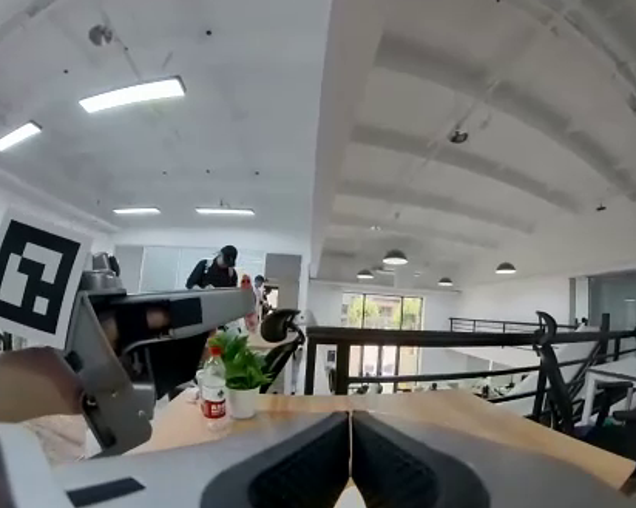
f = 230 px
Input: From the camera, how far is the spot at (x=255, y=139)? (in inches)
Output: roughly 150.3 in
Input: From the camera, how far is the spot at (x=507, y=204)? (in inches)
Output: roughly 169.0 in
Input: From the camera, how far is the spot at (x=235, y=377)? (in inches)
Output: roughly 23.5 in
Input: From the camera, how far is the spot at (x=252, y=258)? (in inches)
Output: roughly 226.5 in
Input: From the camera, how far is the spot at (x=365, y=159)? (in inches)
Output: roughly 156.2 in
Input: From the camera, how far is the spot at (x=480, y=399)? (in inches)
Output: roughly 28.0 in
